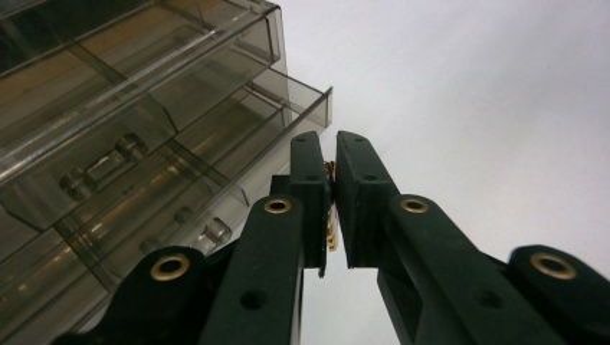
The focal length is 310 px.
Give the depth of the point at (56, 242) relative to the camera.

20.0 centimeters

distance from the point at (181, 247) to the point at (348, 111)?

22.5 centimeters

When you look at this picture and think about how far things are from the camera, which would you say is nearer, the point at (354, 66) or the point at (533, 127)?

The point at (533, 127)

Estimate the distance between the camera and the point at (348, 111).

27.1 centimeters

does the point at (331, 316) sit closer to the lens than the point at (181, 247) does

No

